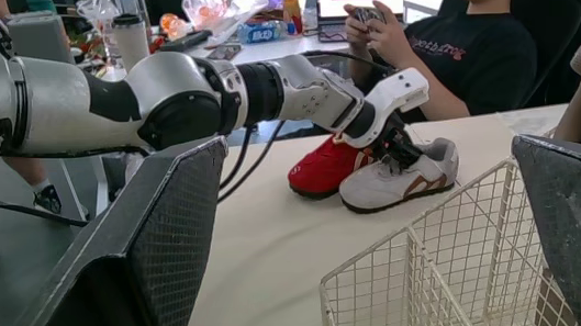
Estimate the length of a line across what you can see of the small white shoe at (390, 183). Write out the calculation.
Real span ≈ 15.5 cm
Endpoints: (343, 202), (457, 158)
Span in the image = √((457 - 343)² + (202 - 158)²) = 122 px
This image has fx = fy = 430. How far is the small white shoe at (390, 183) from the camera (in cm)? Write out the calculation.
Distance from the camera = focal length × real span / span in the image = 430 × 15.5 / 122 = 54.6 cm
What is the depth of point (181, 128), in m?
0.33
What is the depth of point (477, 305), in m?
0.39
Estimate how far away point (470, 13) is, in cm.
108.3
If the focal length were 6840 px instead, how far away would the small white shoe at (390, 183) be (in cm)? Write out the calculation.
Distance from the camera = focal length × real span / span in the image = 6840 × 15.5 / 122 = 869.0 cm
